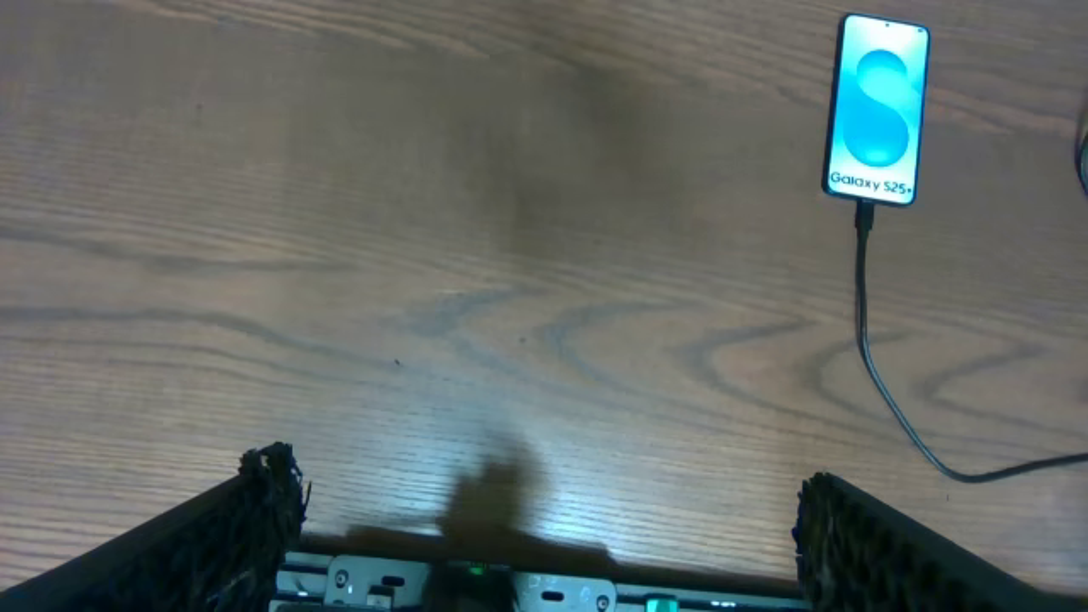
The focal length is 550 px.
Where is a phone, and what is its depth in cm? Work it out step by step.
Position in the image: (881, 56)
Opposite edges: (832, 104), (922, 115)
Apparent span = √((922 - 832)² + (115 - 104)²) = 91 px
True span ≈ 7.5 cm
Distance from the camera = focal length × true span / apparent span = 550 × 7.5 / 91 = 45.3 cm
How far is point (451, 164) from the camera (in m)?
0.431
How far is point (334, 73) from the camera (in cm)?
43.3
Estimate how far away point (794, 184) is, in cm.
44.5
